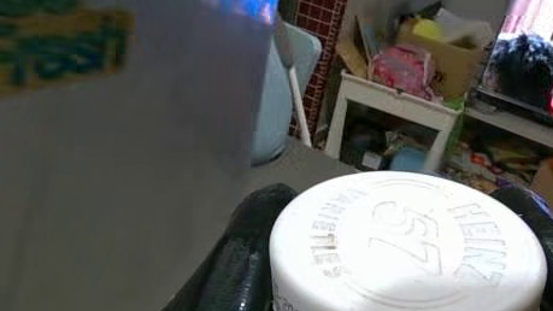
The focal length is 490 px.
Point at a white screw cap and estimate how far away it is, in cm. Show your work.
Location: (409, 285)
Edges: (274, 304), (539, 304)
Apparent size = 539 − 274 = 265 px
Actual size ≈ 3.4 cm
Distance = focal length × actual size / apparent size = 490 × 3.4 / 265 = 6.3 cm
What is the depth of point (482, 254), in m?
0.064
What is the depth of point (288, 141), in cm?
112.6
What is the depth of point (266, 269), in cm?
6.6
